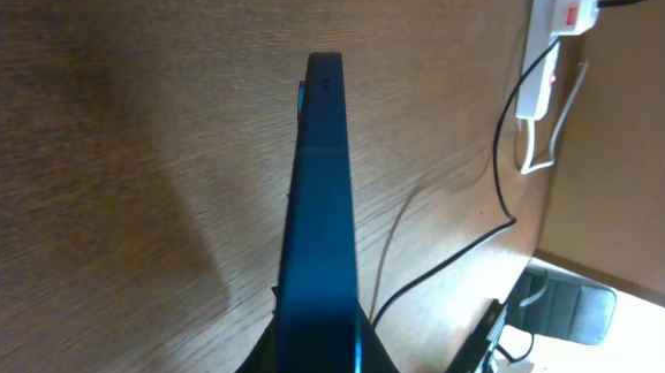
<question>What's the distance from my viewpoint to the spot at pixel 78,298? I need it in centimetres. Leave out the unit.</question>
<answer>12.5</answer>
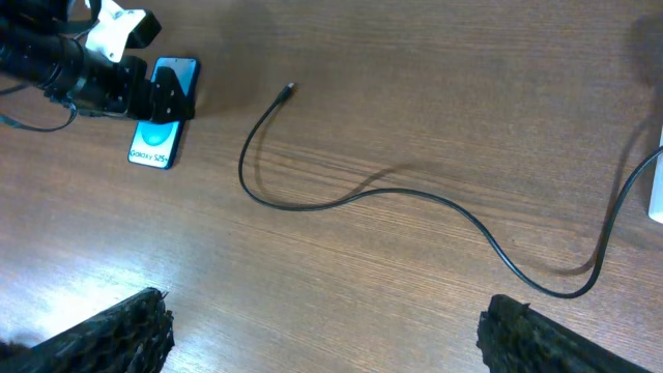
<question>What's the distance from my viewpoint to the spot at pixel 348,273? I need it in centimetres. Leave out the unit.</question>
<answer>35.6</answer>
